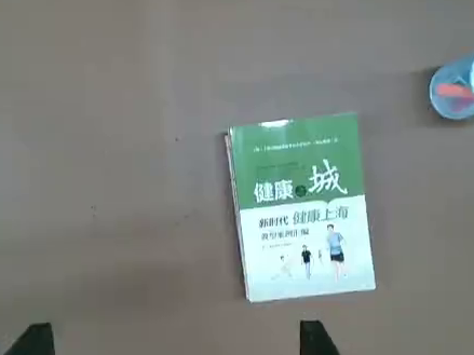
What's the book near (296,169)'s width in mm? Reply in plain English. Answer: Looks like 174 millimeters.
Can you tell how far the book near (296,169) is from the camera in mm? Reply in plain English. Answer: Close to 563 millimeters.
